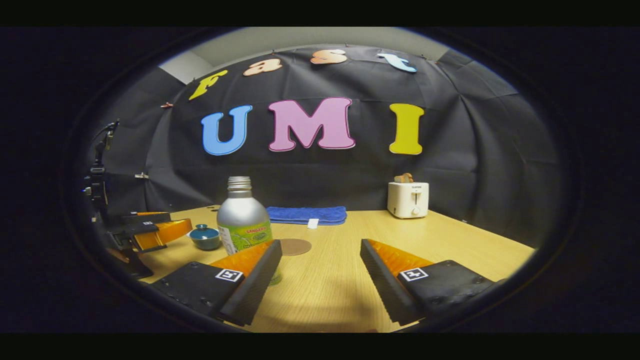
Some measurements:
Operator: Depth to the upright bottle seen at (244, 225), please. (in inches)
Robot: 5.6
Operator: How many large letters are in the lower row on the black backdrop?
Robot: Three letters
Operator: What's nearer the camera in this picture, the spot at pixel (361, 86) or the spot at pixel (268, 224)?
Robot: spot at pixel (268, 224)
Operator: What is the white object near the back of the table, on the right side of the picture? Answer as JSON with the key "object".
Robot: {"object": "toaster"}
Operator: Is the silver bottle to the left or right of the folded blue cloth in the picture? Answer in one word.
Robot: Left
